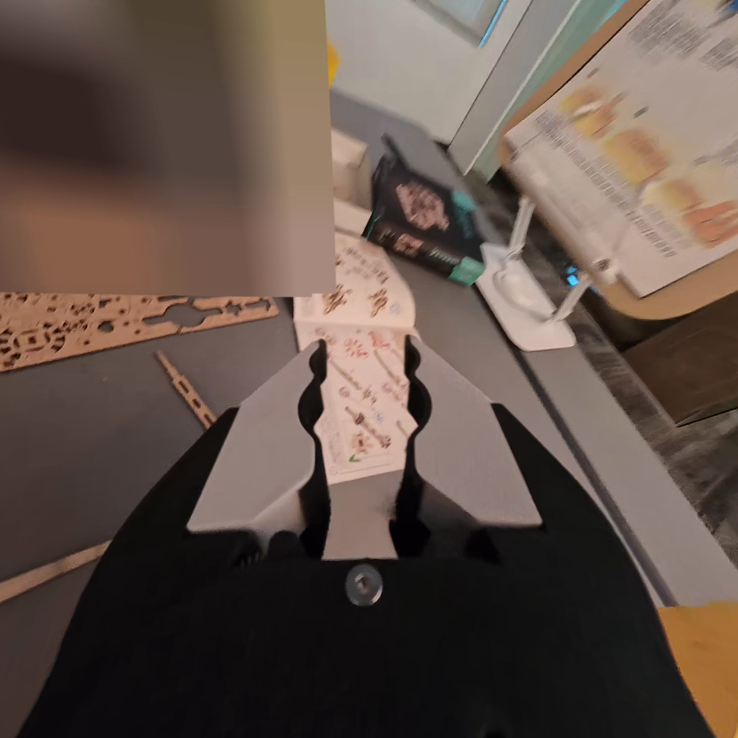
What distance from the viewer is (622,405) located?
1957mm

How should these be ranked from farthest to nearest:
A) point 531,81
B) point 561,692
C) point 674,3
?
1. point 531,81
2. point 674,3
3. point 561,692

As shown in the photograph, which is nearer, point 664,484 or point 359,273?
point 359,273

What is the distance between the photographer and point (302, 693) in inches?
1.56

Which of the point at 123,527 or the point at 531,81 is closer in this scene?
the point at 123,527

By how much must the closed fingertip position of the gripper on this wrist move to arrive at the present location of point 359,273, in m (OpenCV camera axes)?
(-0.009, -0.094, 0.197)

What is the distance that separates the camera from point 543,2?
92.91 inches

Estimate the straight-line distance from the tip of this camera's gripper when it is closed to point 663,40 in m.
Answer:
0.483

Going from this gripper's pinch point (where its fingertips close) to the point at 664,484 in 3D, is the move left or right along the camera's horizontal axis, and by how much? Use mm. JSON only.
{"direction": "right", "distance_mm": 398}

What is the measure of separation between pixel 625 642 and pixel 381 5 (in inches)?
130.95

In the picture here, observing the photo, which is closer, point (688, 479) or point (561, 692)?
point (561, 692)

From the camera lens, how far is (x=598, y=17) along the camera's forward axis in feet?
7.816

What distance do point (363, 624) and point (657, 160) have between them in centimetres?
47.3

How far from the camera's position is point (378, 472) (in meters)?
0.252

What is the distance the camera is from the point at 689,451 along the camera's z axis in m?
2.010

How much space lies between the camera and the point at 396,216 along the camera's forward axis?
0.406 meters

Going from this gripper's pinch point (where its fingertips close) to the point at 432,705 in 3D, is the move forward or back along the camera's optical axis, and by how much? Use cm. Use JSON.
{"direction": "back", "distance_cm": 11.4}

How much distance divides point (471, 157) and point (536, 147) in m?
3.291

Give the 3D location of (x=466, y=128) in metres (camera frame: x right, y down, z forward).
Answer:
(0.954, -2.345, 3.020)

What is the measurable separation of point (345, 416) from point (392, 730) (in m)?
0.230

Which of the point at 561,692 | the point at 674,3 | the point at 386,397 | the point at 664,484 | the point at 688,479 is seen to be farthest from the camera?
the point at 688,479

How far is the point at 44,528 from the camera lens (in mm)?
159

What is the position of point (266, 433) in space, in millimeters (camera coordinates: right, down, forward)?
(-28, 18, 84)

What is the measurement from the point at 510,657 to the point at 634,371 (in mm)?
2946

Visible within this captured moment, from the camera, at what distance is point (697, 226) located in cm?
29.3

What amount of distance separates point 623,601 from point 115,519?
0.225m

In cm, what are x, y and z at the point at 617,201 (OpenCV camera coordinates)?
(26.8, -18.1, 33.4)
